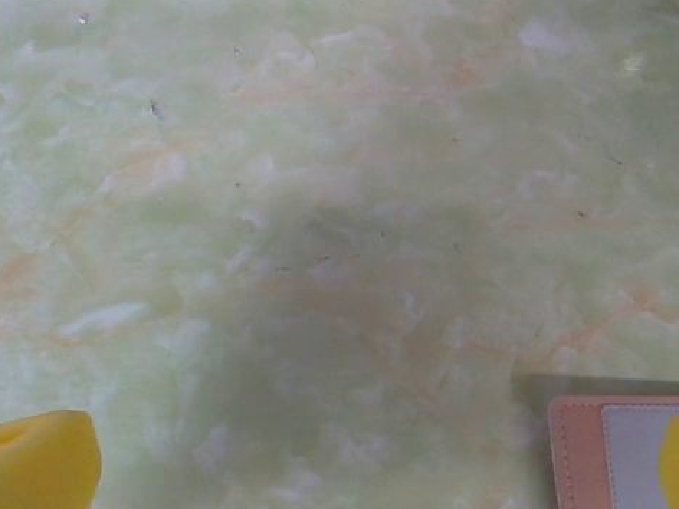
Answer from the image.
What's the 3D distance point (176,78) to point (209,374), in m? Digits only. 0.128
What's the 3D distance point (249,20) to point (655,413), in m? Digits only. 0.231
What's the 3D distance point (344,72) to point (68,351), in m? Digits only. 0.155
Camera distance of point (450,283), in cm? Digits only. 21.2
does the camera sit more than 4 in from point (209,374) Yes.
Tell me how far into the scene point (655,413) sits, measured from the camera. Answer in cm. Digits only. 19.4
